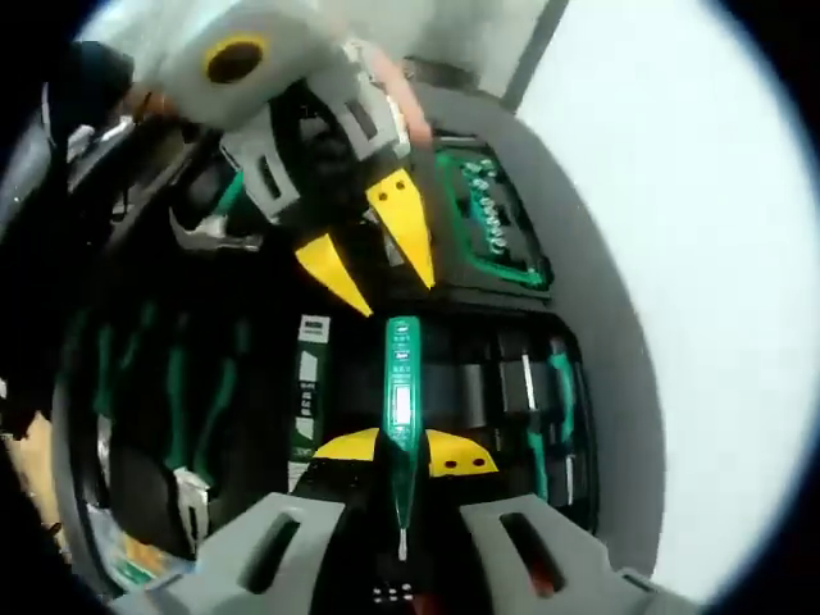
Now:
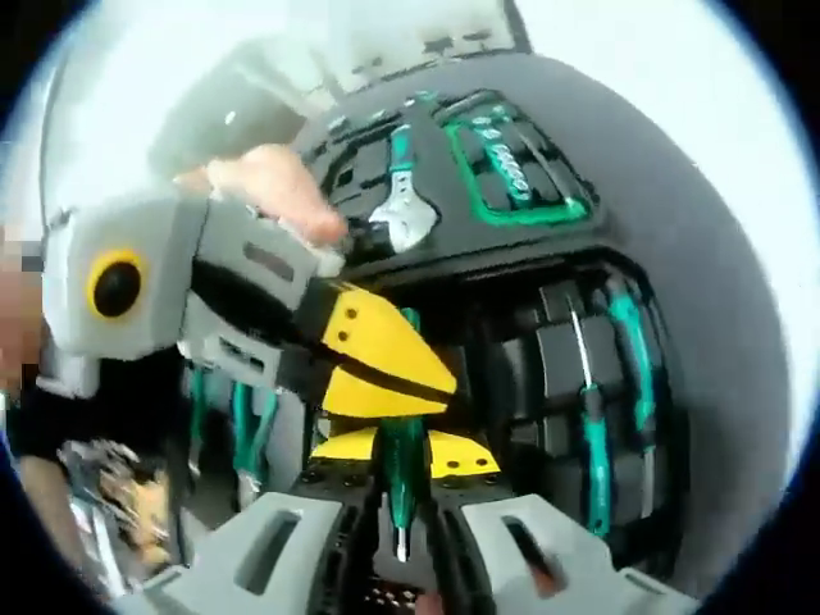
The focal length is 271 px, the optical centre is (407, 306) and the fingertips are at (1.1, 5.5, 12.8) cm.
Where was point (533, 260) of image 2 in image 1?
[503, 309]
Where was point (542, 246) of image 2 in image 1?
[510, 300]
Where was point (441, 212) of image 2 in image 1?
[434, 237]
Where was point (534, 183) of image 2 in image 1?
[509, 245]
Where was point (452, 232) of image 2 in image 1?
[443, 261]
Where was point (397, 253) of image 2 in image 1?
[392, 263]
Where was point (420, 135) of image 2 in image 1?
[417, 152]
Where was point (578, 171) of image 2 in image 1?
[541, 247]
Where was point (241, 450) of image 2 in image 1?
[180, 446]
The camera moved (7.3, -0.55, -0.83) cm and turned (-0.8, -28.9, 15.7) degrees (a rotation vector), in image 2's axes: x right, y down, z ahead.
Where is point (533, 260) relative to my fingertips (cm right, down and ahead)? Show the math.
Match in image 1: (503, 309)
Lens distortion: small
Without the rotation = (503, 309) rotated by (0.8, 28.9, -15.7) degrees = (705, 244)
Parallax in x = 705 - 533 = 172 px
Pixels from centre = 705 - 407 = 298 px
Depth = (focal length * move right - pixels from centre * move ahead) / parallax = (271 * 7.3 - 298 * (-0.83)) / 172 = (1978.3 - (-247.34)) / 172 = 2225.64 / 172 = 12.9 cm
Right of the camera: about 6.5 cm
Down from the camera: about -2.4 cm
From the fingertips = (right, down, depth) - fingertips = (6.5, -2.4, 12.9) - (1.1, 5.5, 12.8) = (5.4, -7.9, 0.1) cm
Between the fingers? no
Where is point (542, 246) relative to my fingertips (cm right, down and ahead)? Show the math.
Match in image 1: (510, 300)
Lens distortion: significant, but it mostly cancels in the depth
Without the rotation = (510, 300) rotated by (0.8, 28.9, -15.7) degrees = (714, 228)
Parallax in x = 714 - 542 = 172 px
Pixels from centre = 714 - 407 = 307 px
Depth = (focal length * move right - pixels from centre * move ahead) / parallax = (271 * 7.3 - 307 * (-0.83)) / 172 = (1978.3 - (-254.81)) / 172 = 2233.11 / 172 = 13.0 cm
Right of the camera: about 7.2 cm
Down from the camera: about -3.2 cm
From the fingertips = (right, down, depth) - fingertips = (7.2, -3.2, 13.0) - (1.1, 5.5, 12.8) = (6.1, -8.7, 0.2) cm
Between the fingers? no
